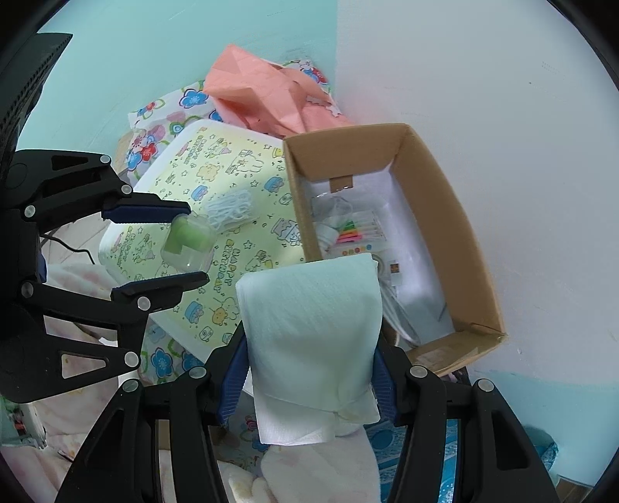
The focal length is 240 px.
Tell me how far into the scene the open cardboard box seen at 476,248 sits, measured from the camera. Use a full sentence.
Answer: Looking through the camera, the open cardboard box seen at 476,248 is about 6.2 inches away.
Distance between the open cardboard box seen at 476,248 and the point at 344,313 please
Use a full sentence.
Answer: In the real scene, the open cardboard box seen at 476,248 and the point at 344,313 are separated by 5.5 inches, point to point.
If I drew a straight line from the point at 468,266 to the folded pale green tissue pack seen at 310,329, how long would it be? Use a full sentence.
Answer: Going straight from the point at 468,266 to the folded pale green tissue pack seen at 310,329 covers 6.2 inches.
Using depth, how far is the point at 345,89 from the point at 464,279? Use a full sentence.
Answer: The estimated distance from the point at 464,279 to the point at 345,89 is 18.5 inches.
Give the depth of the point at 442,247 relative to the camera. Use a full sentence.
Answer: The point at 442,247 lies at roughly 8.1 inches from the camera.
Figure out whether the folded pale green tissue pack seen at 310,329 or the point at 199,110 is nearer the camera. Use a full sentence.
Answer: Checking the point at 199,110 against the folded pale green tissue pack seen at 310,329, the one with less depth is the folded pale green tissue pack seen at 310,329.
